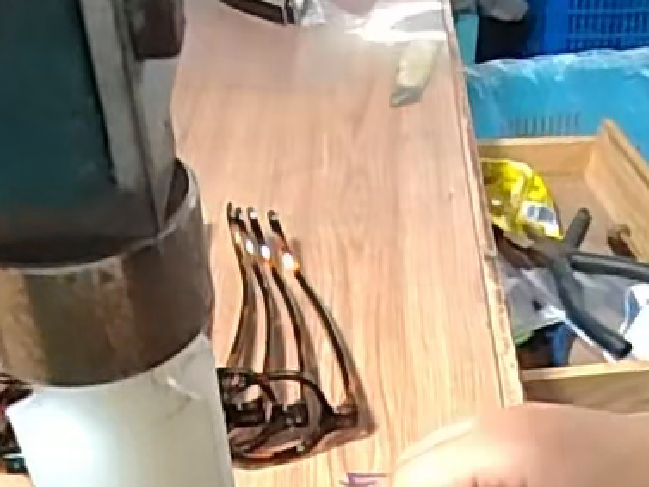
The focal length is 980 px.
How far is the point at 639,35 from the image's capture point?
6.575 feet

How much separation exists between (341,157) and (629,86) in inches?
22.87

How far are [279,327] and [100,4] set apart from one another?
0.384 metres

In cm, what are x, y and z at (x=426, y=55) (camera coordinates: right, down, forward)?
(7.2, -13.3, 69.0)

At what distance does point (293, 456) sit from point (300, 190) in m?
0.202

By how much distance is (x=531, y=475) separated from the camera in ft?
1.006

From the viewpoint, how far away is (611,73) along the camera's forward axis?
103.8 centimetres

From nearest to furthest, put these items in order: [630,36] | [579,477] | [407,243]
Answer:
[579,477]
[407,243]
[630,36]

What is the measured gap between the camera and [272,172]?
0.580 meters

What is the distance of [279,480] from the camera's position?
390 millimetres

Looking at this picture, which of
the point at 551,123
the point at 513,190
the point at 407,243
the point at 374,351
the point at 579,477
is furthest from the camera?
the point at 551,123

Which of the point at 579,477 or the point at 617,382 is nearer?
the point at 579,477

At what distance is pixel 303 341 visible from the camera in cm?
45.4

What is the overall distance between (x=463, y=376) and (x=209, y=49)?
1.203ft

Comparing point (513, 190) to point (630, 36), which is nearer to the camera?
point (513, 190)

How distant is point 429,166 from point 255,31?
234 millimetres

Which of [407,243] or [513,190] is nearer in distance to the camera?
[407,243]

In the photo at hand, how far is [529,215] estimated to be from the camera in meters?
0.678

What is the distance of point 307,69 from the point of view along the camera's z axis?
69.0 cm

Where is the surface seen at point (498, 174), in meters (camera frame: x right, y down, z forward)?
(0.123, -0.049, 0.687)

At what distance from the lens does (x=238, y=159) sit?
599 mm

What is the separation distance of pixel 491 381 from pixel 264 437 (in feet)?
0.337

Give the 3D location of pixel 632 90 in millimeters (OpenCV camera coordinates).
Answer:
(336, -167, 1057)
